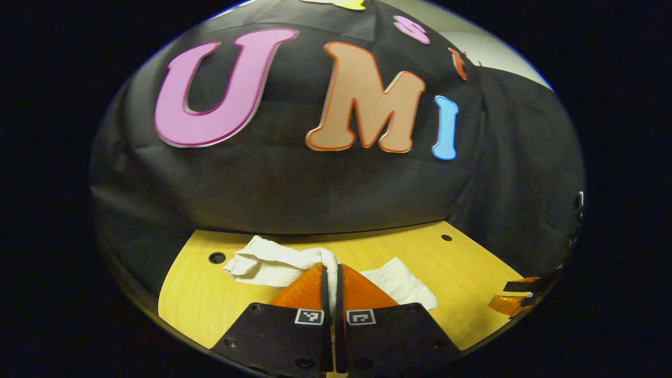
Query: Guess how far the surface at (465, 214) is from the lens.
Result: 65 cm
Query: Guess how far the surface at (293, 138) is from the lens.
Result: 30 cm
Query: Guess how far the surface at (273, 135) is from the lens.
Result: 29 cm
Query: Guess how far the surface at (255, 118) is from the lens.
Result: 26 cm
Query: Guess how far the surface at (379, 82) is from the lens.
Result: 28 cm
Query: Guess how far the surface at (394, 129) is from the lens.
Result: 36 cm
